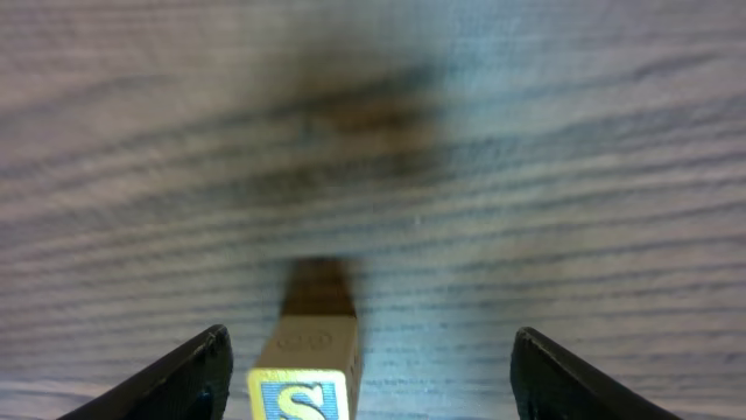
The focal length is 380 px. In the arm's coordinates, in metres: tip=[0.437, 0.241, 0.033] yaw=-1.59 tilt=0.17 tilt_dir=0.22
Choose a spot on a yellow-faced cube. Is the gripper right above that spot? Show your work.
Yellow-faced cube: pixel (304, 373)
Spot straight below the gripper: (374, 279)
Error right in the image ≈ -0.019 m
Error up in the image ≈ -0.014 m
Image right, in the arm's axes = (cos(yaw), sin(yaw)) = (cos(-1.59), sin(-1.59)) = (-0.019, -1.000)
Image up, in the arm's axes = (-sin(yaw), cos(yaw)) = (1.000, -0.019)
Move = error right · image right + error up · image up = -0.019 · (-0.019, -1.000) + (-0.014) · (1.000, -0.019) = (-0.014, 0.019) m
Goal = tip + move = (0.437, 0.241) + (-0.014, 0.019) = (0.423, 0.260) m
Length of the move = √((-0.014)² + 0.019²) = 0.024 m
Lined up (within 0.02 m)? 0.024 ≥ 0.02, so no
